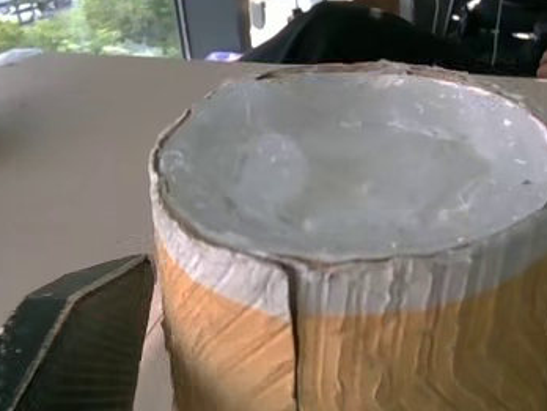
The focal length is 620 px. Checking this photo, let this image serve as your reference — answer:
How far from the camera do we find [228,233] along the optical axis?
0.075m

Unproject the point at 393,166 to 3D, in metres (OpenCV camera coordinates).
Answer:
(0.018, -0.006, 0.090)

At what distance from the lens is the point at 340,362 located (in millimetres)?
71

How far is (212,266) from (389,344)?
0.022 m

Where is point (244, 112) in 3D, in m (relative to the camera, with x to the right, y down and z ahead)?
(-0.005, -0.015, 0.105)

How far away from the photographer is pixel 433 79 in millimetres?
109

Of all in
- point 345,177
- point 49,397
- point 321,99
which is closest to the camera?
point 49,397

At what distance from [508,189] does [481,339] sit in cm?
2.0

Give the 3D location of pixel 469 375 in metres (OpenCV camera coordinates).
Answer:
(0.024, 0.021, 0.073)

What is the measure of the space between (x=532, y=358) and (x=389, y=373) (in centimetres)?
2.3

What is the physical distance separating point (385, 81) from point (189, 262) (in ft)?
0.175

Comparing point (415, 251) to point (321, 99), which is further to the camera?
point (321, 99)

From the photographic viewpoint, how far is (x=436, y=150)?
94 mm

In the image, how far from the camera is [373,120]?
104 mm

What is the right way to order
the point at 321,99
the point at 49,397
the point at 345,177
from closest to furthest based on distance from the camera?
the point at 49,397 < the point at 345,177 < the point at 321,99

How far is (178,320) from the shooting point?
85mm

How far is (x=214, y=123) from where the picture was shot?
0.102m

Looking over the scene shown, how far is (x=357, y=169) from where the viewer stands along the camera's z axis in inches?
3.54

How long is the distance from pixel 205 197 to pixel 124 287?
0.019m

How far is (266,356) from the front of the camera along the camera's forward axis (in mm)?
73

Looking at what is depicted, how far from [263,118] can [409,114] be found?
24mm

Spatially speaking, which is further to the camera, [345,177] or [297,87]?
[297,87]
